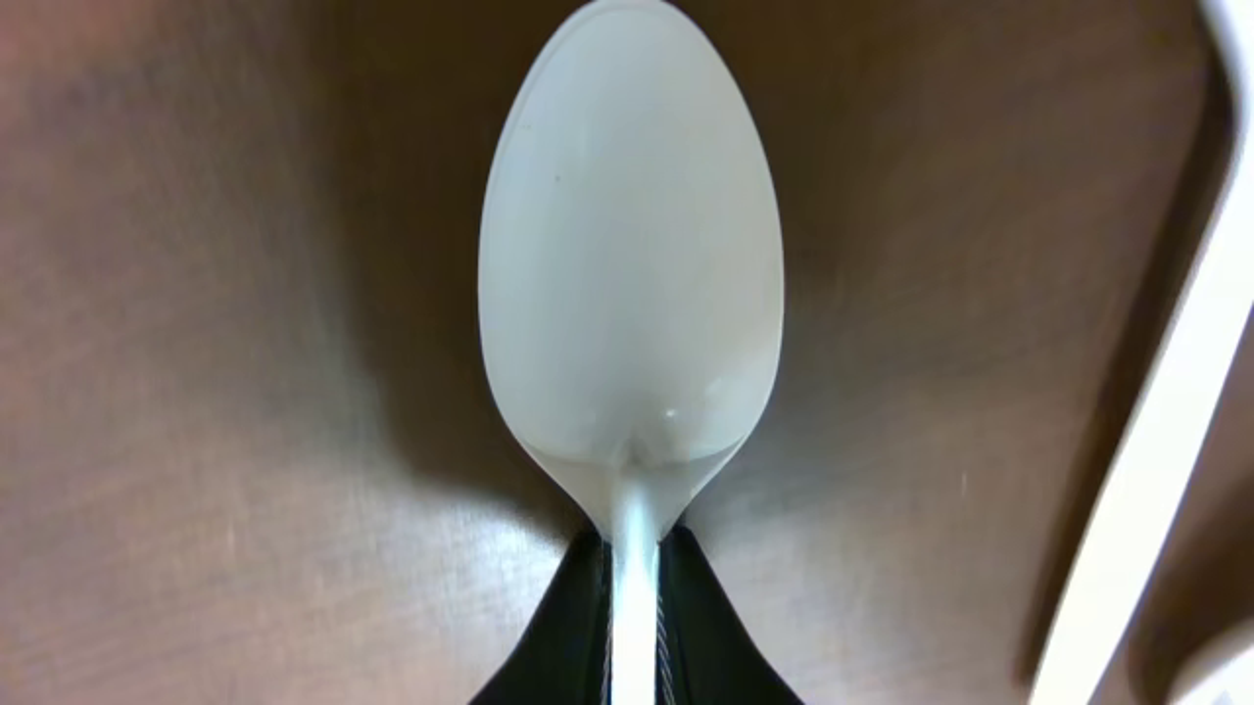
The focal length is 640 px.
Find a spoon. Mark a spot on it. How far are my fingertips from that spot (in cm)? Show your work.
Where the fingertips would meet: at (619, 583), depth ~ 9.5 cm
Spoon: at (633, 251), depth ~ 7.7 cm
Ahead = object depth - fingertip depth = 7.7 - 9.5 = -1.8 cm
Right of the fingertips ~ 0.2 cm
Down from the fingertips ~ -4.7 cm
Total distance = sqrt(ahead**2 + right**2 + down**2) = sqrt((-1.8)**2 + 0.2**2 + (-4.7)**2) = 5.0 cm
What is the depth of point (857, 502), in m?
0.096
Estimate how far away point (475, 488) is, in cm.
9.3
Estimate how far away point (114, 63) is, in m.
0.069
